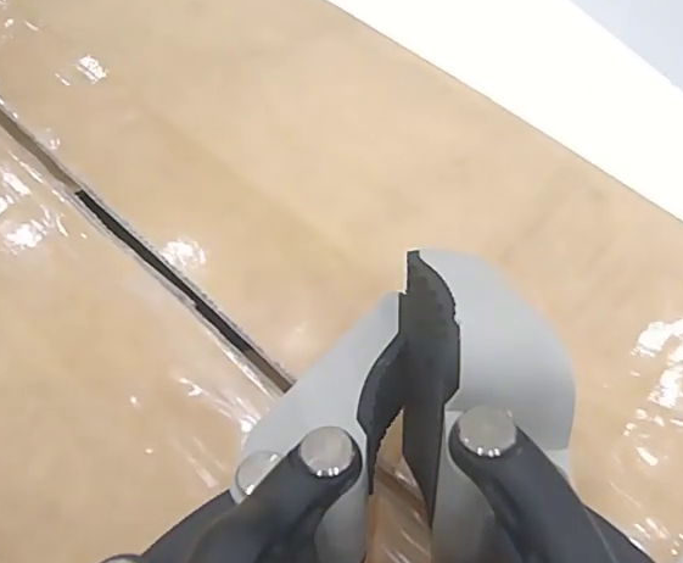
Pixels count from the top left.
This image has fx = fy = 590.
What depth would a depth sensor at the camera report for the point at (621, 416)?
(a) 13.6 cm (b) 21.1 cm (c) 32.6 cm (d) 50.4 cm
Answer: a
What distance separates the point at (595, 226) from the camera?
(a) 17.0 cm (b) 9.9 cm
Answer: a
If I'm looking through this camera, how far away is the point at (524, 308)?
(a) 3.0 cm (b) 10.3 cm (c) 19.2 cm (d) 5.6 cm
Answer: b
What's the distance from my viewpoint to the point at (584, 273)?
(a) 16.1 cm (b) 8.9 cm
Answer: a
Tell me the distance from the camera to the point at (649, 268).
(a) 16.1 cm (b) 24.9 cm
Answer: a
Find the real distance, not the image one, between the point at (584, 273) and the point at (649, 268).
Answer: 2.0 cm
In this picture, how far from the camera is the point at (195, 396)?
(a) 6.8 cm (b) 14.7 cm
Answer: b
